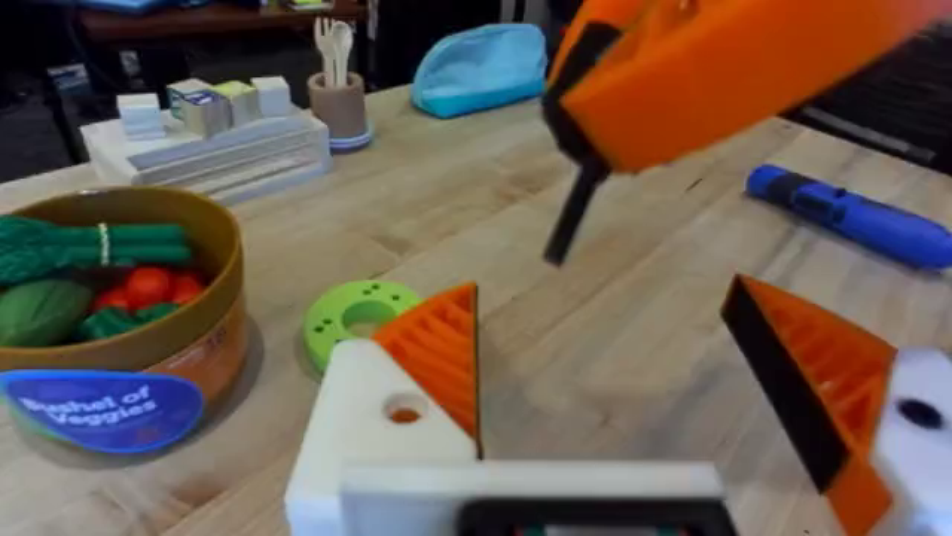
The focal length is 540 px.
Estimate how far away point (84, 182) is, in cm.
50.5
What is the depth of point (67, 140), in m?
1.28
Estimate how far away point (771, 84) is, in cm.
7.8
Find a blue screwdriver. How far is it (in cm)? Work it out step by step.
Pixel: (897, 233)
Opposite edges: (845, 235), (859, 195)
Span in pixels = √((859 − 845)² + (235 − 195)²) = 42 px
Physical span ≈ 4.3 cm
Depth = focal length × physical span / span in pixels = 540 × 4.3 / 42 = 55.3 cm
